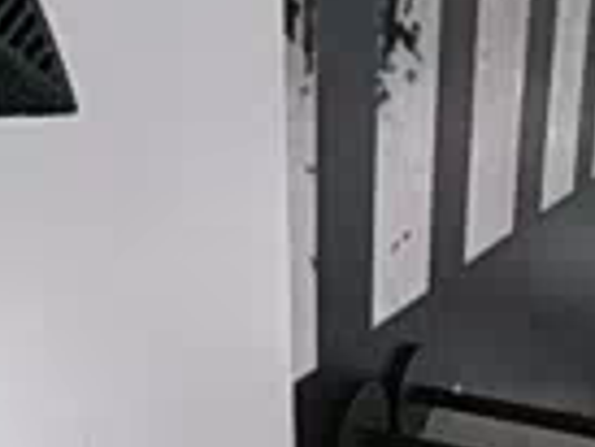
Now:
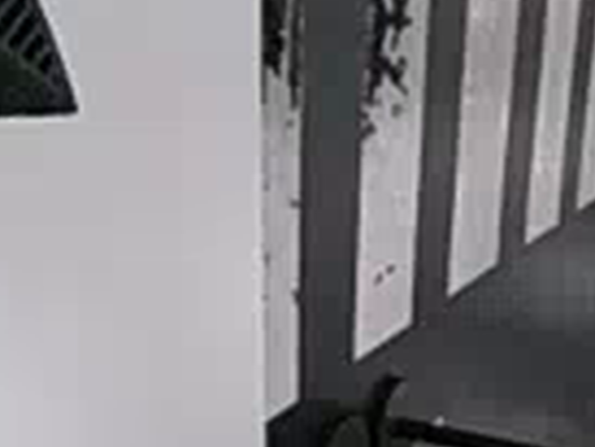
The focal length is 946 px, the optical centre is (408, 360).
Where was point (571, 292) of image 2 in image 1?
[587, 259]
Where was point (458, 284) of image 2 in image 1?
[474, 250]
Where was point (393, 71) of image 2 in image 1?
[406, 36]
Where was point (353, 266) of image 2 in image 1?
[370, 232]
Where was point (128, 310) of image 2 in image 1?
[163, 246]
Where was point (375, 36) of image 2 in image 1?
[389, 1]
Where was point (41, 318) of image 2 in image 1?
[83, 250]
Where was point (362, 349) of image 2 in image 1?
[380, 315]
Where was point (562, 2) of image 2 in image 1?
out of view
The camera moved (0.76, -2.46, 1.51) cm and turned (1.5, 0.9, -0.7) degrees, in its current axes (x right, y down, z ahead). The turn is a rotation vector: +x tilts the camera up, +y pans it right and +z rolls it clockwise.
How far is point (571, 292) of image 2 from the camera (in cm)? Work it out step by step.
In image 1: (587, 259)
Lens distortion: small
Corrected for the turn = (587, 259) rotated by (-1.5, -0.9, 0.7) degrees = (572, 286)
Shift in y = 286 - 292 = -6 px, too small to triangulate
Depth ≈ 518.6 cm
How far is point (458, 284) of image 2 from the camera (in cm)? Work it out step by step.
In image 1: (474, 250)
Lens distortion: small
Corrected for the turn = (474, 250) rotated by (-1.5, -0.9, 0.7) degrees = (460, 276)
Shift in y = 276 - 284 = -8 px, too small to triangulate
Depth ≈ 338.4 cm
